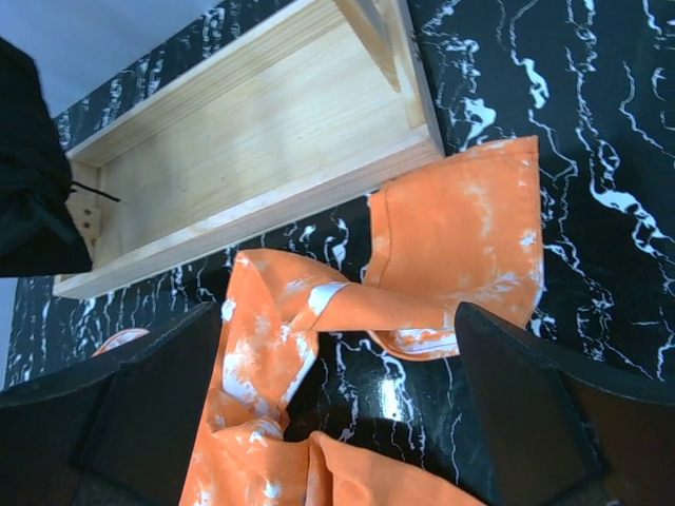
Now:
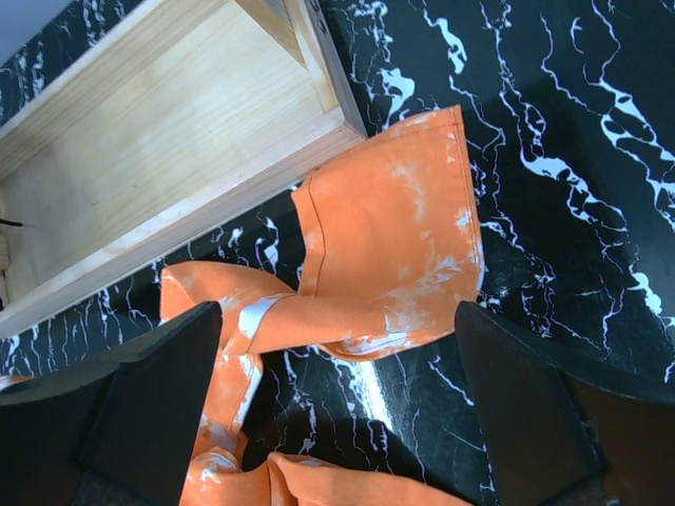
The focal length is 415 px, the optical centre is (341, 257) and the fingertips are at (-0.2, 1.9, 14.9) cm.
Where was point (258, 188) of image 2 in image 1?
[338, 189]
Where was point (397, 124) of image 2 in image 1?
[474, 148]
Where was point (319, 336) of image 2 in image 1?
[380, 322]
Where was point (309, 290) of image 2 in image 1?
[373, 285]
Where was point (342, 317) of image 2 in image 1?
[404, 308]
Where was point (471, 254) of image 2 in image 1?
[532, 272]
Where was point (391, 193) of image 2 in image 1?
[461, 208]
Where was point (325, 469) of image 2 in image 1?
[365, 451]
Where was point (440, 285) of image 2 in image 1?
[499, 294]
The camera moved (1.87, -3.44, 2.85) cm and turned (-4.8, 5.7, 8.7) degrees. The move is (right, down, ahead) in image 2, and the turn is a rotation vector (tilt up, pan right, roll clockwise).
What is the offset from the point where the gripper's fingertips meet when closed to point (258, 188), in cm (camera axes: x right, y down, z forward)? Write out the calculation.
In image 1: (338, 189)
Lens distortion: small
With the camera's turn undone = (338, 189) rotated by (4.8, -5.7, -8.7) degrees = (283, 157)
Shift in y = 157 − 188 = -31 px
Pixels from centre = 157 − 257 = -100 px
Depth = (focal length × move down − pixels from centre × move ahead) / shift = (415 × (-3.44) − (-100) × 2.85) / (-31) = (-1427.6 − (-285)) / (-31) = -1142.6 / (-31) = 36.9 cm
Right of the camera = (x − centre x) × depth / focal length = (258 − 341) × 36.9 / 415 = -7.4 cm
Down from the camera = (y − centre y) × depth / focal length = (188 − 257) × 36.9 / 415 = -6.1 cm
From the fingertips = (right, down, depth) − fingertips = (-7.4, -6.1, 36.9) − (-0.2, 1.9, 14.9) = (-7.2, -8.0, 22.0) cm
Between the fingers? no
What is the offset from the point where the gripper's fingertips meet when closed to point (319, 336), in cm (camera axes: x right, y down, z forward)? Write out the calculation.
In image 1: (380, 322)
Lens distortion: small
With the camera's turn undone = (380, 322) rotated by (4.8, -5.7, -8.7) degrees = (345, 283)
Shift in y = 283 − 336 = -53 px
Pixels from centre = 283 − 257 = 26 px
Depth = (focal length × move down − pixels from centre × move ahead) / shift = (415 × (-3.44) − 26 × 2.85) / (-53) = (-1427.6 − 74.1) / (-53) = -1501.7 / (-53) = 28.3 cm
Right of the camera = (x − centre x) × depth / focal length = (319 − 341) × 28.3 / 415 = -1.5 cm
Down from the camera = (y − centre y) × depth / focal length = (336 − 257) × 28.3 / 415 = 5.4 cm
From the fingertips = (right, down, depth) − fingertips = (-1.5, 5.4, 28.3) − (-0.2, 1.9, 14.9) = (-1.3, 3.5, 13.4) cm
Between the fingers? no
